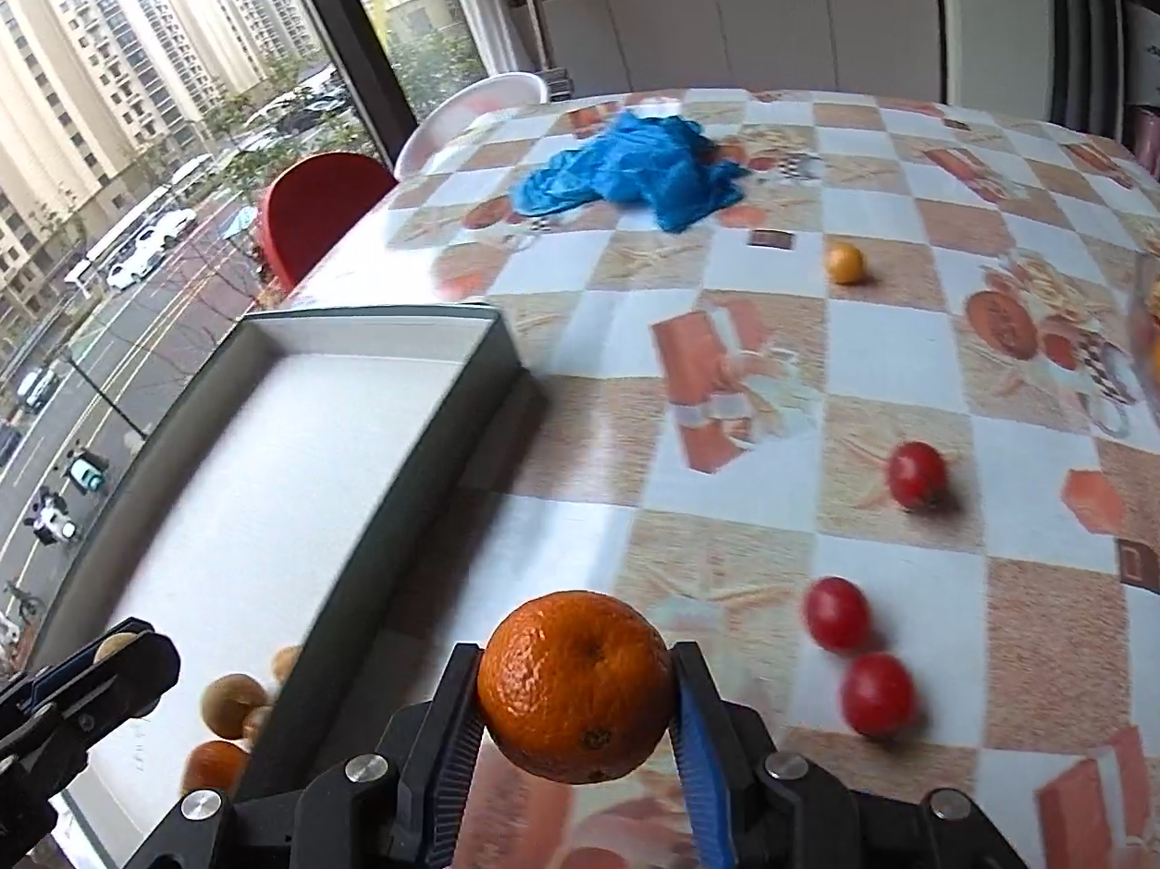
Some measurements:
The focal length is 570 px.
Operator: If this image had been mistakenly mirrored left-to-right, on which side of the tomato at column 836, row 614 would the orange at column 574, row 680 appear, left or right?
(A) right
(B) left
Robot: (A)
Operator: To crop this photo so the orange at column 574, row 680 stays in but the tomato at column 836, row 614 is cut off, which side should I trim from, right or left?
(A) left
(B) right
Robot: (B)
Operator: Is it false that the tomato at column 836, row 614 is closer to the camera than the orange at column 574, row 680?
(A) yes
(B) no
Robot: (A)
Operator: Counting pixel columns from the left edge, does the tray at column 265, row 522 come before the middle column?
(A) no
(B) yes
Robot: (B)
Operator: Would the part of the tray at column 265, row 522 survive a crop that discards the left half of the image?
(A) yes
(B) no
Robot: (B)
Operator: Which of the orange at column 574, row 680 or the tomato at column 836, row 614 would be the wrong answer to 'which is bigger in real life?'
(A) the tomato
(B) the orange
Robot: (A)
